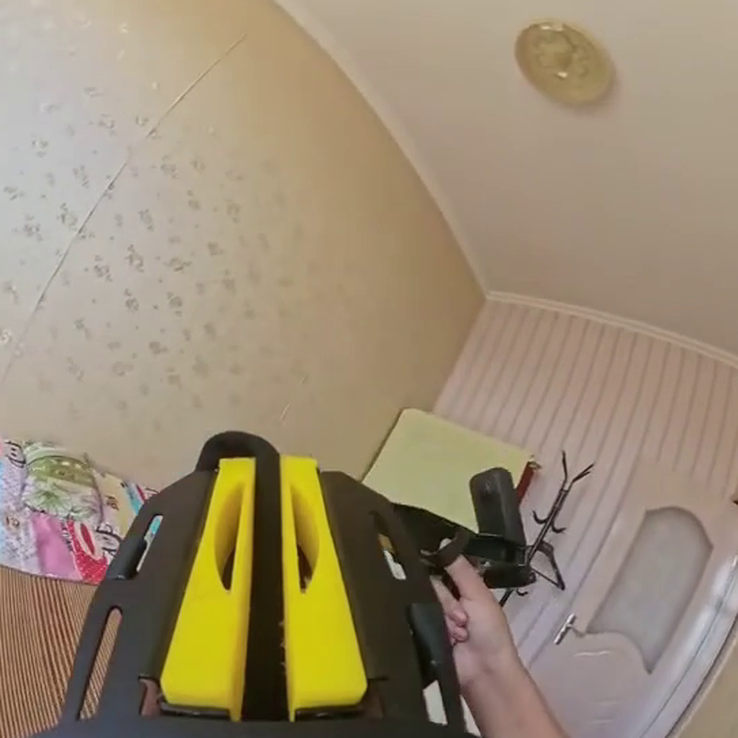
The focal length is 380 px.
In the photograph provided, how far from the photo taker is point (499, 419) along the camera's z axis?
3480 millimetres

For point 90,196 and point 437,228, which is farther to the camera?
point 437,228

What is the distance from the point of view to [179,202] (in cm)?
179.9

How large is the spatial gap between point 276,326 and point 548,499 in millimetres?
2497

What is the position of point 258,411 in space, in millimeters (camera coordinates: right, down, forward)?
(-714, 266, 2402)

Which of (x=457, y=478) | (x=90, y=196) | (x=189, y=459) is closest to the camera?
(x=90, y=196)

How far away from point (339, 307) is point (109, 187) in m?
1.678

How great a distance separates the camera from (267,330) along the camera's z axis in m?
2.360

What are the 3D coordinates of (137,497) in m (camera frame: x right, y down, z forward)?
(-1.180, 0.625, 1.630)

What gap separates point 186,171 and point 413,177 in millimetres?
1878

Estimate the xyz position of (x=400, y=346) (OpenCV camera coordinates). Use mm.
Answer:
(275, -195, 3350)

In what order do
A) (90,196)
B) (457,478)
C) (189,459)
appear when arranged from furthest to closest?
(457,478) > (189,459) > (90,196)

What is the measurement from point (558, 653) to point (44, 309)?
12.882 ft

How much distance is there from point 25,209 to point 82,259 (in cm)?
38.0

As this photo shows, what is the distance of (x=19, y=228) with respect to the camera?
1.214 metres

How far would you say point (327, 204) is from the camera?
251.9 centimetres

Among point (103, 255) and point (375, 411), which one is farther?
point (375, 411)

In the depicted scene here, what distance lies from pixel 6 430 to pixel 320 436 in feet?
6.960

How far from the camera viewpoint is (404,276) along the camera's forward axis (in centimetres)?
320.5

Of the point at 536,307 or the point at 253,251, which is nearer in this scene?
the point at 253,251

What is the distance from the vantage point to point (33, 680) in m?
0.381

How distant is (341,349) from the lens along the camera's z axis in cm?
285.9

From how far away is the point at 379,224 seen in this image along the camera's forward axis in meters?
2.891
